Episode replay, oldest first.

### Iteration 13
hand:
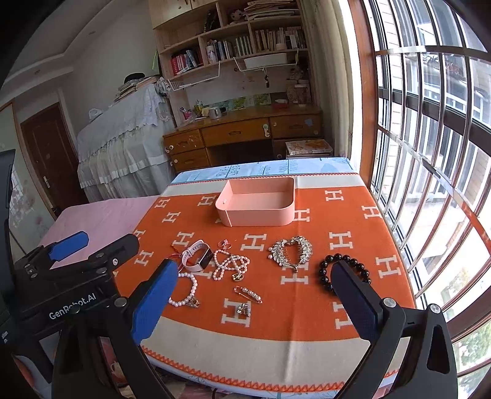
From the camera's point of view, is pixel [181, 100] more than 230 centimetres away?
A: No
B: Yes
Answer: A: No
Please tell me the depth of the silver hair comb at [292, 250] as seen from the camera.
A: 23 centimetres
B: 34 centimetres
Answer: B: 34 centimetres
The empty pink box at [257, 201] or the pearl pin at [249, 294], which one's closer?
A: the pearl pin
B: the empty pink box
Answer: A: the pearl pin
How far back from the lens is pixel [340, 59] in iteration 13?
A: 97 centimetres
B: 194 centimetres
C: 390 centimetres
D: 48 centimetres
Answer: D: 48 centimetres
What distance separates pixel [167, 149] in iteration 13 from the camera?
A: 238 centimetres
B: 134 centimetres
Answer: B: 134 centimetres

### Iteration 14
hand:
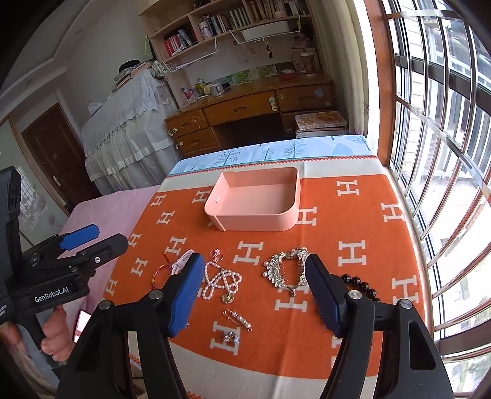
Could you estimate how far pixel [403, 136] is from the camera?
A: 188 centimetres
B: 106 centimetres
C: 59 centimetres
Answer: C: 59 centimetres
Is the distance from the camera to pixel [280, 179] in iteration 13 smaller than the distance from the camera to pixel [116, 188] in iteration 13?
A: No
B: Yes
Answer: B: Yes

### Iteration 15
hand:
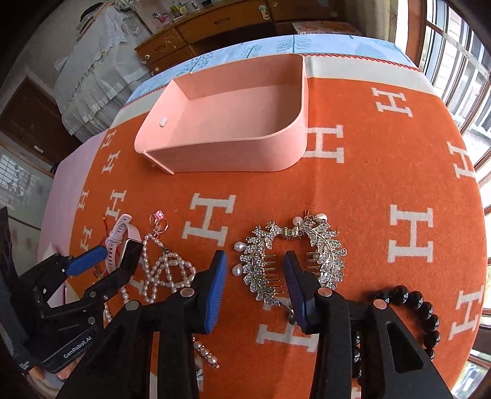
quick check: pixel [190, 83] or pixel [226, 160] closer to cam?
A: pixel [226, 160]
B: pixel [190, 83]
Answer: A: pixel [226, 160]
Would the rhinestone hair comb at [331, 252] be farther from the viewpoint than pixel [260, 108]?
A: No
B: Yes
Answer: A: No

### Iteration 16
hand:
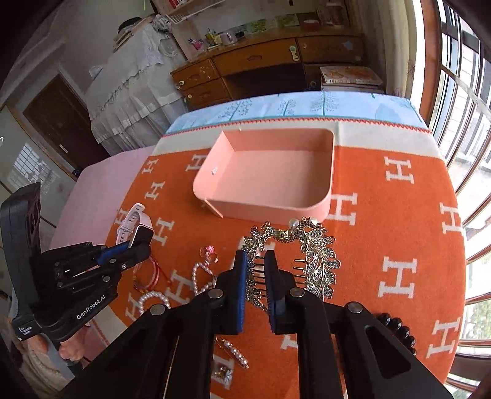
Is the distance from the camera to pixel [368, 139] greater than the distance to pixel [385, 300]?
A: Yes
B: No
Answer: A: Yes
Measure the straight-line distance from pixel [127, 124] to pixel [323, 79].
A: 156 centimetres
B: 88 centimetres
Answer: A: 156 centimetres
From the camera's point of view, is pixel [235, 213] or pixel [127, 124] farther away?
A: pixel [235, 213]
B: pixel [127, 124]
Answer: B: pixel [127, 124]
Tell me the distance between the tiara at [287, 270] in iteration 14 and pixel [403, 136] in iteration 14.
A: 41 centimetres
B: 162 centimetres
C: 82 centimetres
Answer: C: 82 centimetres
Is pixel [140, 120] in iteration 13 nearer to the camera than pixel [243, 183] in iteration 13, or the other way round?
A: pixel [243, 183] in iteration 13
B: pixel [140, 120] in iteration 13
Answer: A: pixel [243, 183] in iteration 13

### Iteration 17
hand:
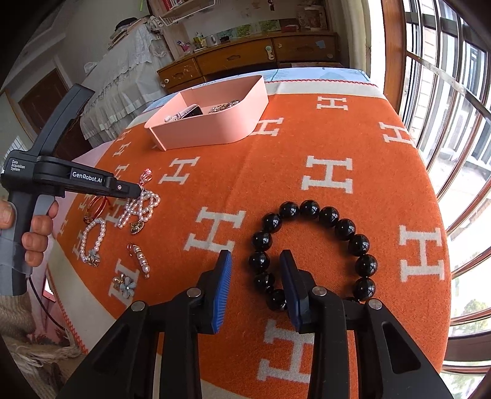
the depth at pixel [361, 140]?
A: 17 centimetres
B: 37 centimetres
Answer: A: 17 centimetres
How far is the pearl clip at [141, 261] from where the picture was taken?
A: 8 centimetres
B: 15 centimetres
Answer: B: 15 centimetres
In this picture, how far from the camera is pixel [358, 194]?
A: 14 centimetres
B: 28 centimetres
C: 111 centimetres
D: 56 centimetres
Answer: A: 14 centimetres

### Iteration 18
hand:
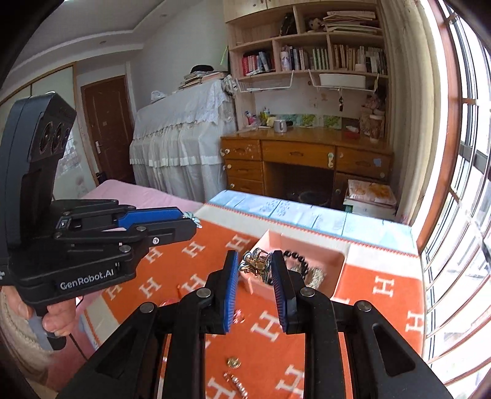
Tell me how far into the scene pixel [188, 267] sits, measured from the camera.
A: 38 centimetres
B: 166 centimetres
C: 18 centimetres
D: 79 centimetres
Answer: A: 38 centimetres
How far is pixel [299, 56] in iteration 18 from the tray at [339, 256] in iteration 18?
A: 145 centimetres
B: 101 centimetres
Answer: A: 145 centimetres
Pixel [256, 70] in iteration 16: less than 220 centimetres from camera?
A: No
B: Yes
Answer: B: Yes
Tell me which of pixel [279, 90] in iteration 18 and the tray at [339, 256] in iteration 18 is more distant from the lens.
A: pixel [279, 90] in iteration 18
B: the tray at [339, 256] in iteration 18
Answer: A: pixel [279, 90] in iteration 18
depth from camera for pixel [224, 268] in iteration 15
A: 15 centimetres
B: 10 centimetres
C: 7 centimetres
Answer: B: 10 centimetres
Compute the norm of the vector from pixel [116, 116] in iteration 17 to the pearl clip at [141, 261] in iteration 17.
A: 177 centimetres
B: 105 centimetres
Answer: A: 177 centimetres
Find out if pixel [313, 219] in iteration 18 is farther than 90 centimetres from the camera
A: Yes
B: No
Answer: B: No
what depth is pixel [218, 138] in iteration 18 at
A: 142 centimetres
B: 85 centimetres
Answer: A: 142 centimetres
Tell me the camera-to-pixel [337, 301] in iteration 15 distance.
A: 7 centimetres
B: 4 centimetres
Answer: A: 7 centimetres
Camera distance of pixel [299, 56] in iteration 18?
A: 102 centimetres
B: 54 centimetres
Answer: A: 102 centimetres
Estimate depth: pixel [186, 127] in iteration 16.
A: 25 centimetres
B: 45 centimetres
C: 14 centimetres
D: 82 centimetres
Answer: B: 45 centimetres
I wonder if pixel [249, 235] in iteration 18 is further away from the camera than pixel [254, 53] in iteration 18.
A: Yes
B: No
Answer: B: No
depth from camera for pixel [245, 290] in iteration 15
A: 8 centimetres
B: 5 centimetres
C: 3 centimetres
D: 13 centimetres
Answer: D: 13 centimetres
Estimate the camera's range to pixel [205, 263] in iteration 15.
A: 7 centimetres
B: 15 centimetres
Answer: B: 15 centimetres
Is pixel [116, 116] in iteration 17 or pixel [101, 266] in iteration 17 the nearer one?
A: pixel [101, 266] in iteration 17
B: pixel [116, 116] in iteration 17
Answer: A: pixel [101, 266] in iteration 17
